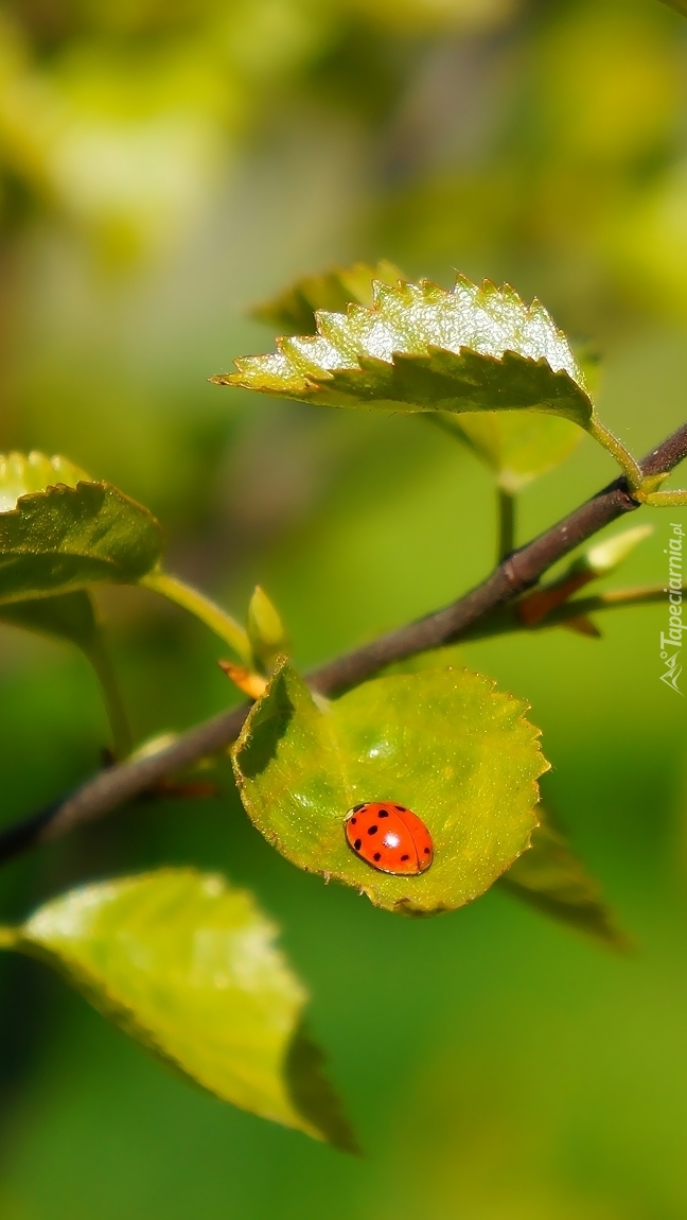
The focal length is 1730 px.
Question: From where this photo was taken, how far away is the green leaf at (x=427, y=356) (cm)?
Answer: 11.0 cm

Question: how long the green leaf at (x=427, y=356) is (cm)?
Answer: 2.4 cm

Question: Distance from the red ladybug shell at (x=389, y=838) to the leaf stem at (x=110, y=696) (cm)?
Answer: 4.1 cm

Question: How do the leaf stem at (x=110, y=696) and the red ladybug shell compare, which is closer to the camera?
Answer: the red ladybug shell

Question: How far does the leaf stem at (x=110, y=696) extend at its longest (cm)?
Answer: 1.1 cm

